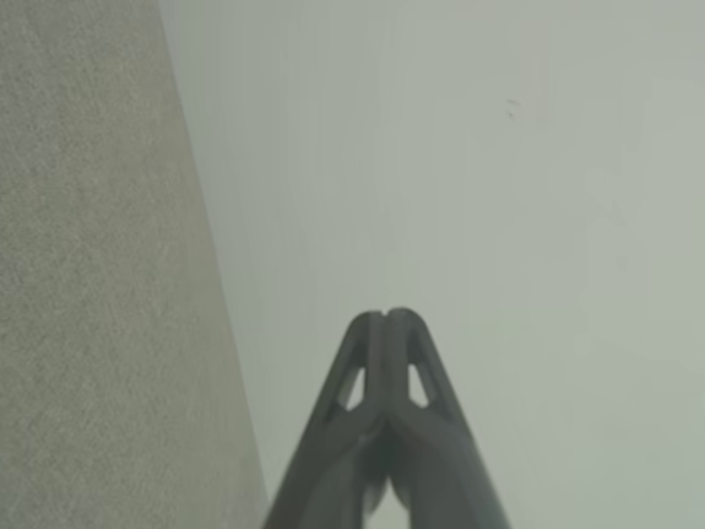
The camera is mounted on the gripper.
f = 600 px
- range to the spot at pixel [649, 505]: 32.9 inches
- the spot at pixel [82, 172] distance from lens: 10.1 inches
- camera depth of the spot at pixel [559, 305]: 26.4 inches
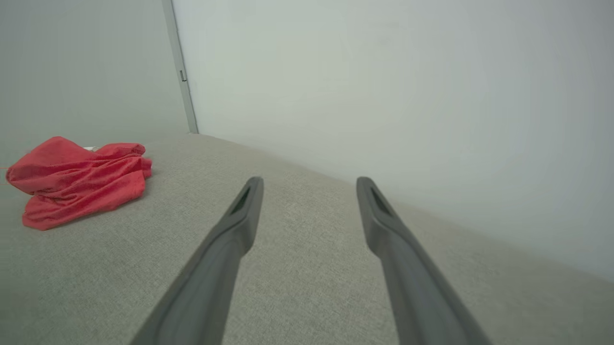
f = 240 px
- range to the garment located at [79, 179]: 13.3 inches
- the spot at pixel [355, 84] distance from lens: 20.7 inches
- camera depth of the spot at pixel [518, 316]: 9.6 inches
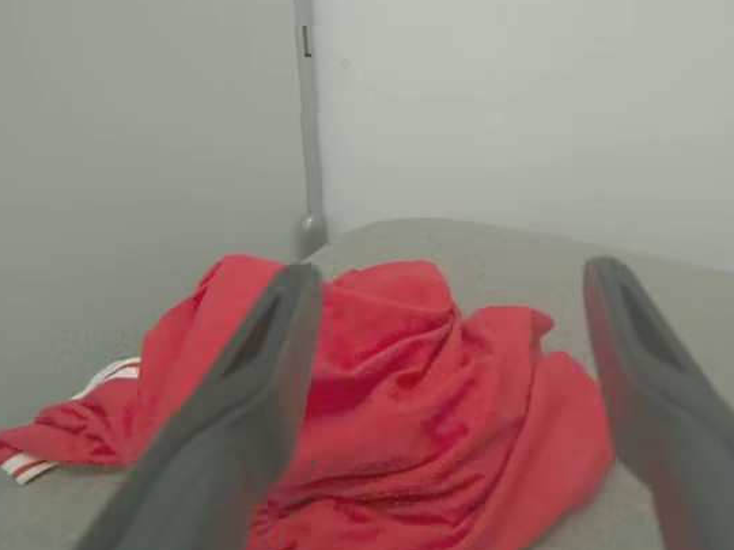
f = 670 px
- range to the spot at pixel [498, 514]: 10.1 inches
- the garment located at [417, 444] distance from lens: 10.1 inches
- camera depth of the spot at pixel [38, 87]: 19.9 inches
